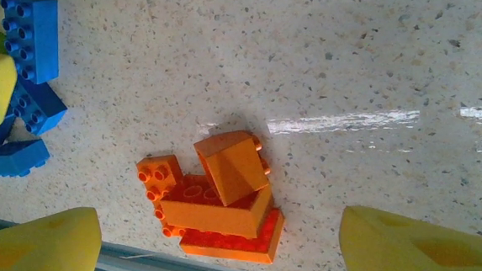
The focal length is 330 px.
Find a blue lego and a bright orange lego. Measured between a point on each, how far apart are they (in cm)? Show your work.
Blue lego: pixel (30, 21), depth ≈ 22.2 cm
Bright orange lego: pixel (191, 206), depth ≈ 19.8 cm
Offset in the image plane ≈ 16.2 cm
Depth offset = 22.2 − 19.8 = 2.4 cm
Straight-line distance = √(offset in the image plane² + depth offset²) = √(16.2² + 2.4²) = 16.4 cm
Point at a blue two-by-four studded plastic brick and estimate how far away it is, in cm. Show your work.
Location: (36, 103)
Opposite edges: (18, 117), (51, 89)
Apparent size = √((51 − 18)² + (117 − 89)²) = 43 px
Actual size ≈ 3.4 cm
Depth = focal length × actual size / apparent size = 330 × 3.4 / 43 = 26.1 cm
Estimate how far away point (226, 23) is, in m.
0.178
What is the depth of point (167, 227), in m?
0.243
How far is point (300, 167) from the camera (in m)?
0.189
